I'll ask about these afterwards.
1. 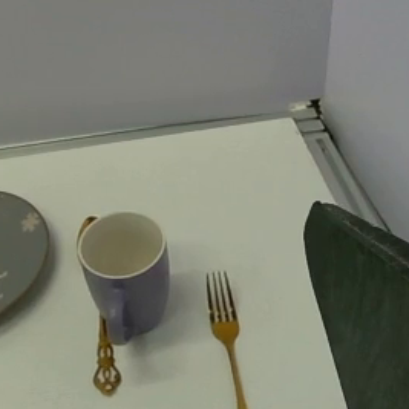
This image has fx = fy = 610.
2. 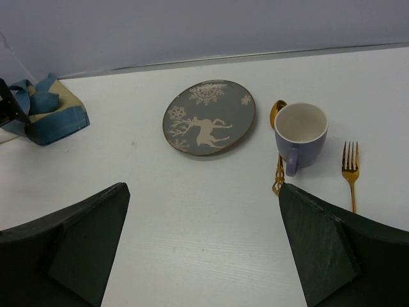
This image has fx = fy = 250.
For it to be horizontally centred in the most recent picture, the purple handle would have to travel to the left.
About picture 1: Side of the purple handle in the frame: left.
